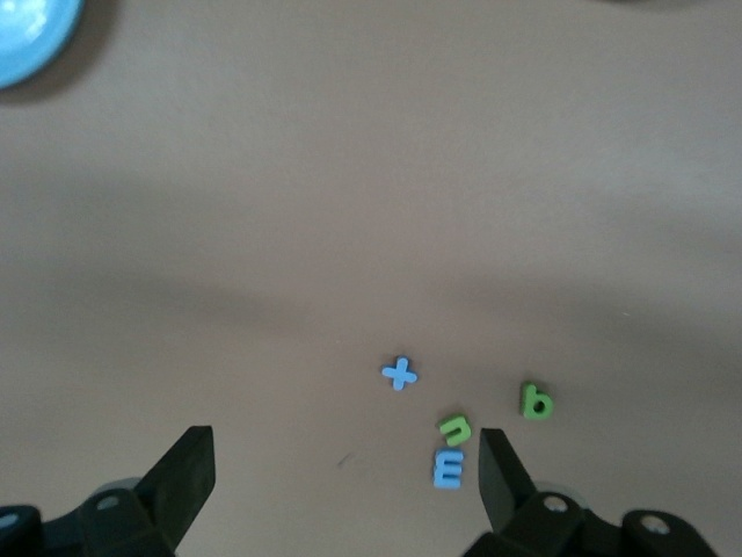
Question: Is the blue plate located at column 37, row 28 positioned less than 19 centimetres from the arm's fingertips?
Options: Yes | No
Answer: No

